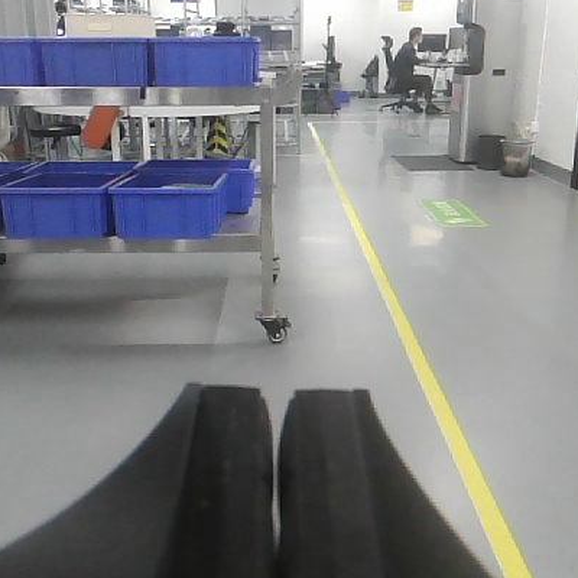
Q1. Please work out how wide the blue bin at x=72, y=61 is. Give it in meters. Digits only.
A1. 0.144

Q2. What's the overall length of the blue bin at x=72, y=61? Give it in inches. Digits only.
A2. 12.9

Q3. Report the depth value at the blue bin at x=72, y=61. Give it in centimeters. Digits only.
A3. 225.7

